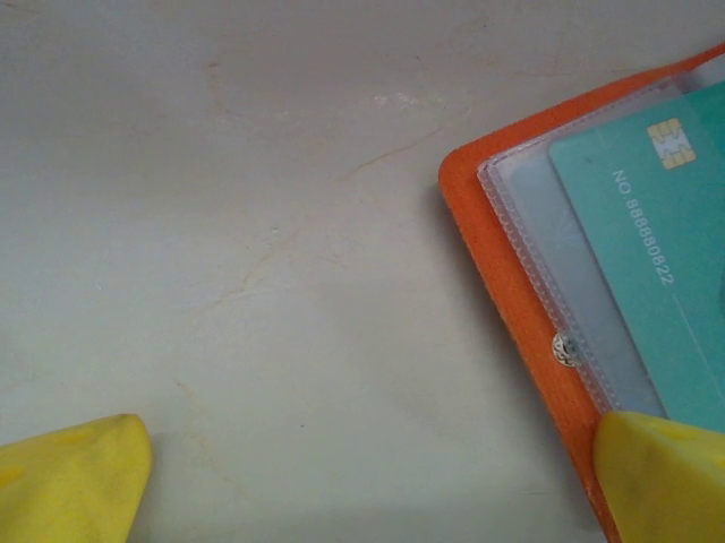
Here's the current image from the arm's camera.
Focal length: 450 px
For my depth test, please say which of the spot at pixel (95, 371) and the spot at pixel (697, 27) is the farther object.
spot at pixel (697, 27)
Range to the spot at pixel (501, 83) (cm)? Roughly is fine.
12
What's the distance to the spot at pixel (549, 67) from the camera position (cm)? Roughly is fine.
12
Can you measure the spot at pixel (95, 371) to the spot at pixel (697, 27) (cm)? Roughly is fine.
18
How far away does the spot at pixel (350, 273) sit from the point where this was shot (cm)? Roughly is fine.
11
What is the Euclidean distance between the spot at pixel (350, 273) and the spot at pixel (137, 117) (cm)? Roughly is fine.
7
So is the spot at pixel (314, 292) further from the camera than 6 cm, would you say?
Yes.
